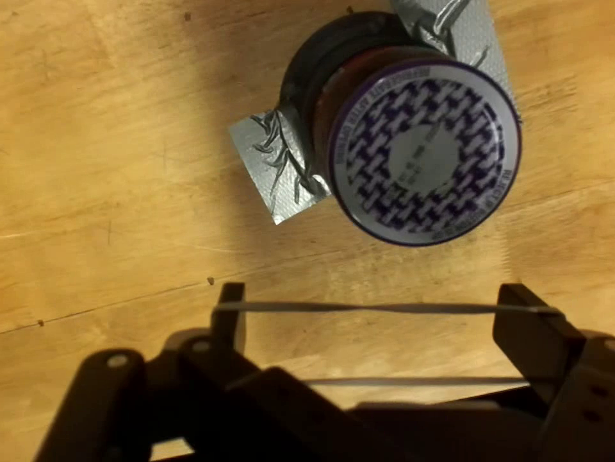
Find an upright jar and give the pixel. Format: JSON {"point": [413, 145]}
Compare the surface at (154,183) with the surface at (468,225): which one is closer to the camera? Format: JSON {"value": "surface at (468,225)"}
How much distance separates the camera from the surface at (541,432), in inches? Format: JSON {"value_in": 3.1}
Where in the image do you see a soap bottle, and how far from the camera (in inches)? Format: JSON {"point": null, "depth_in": null}
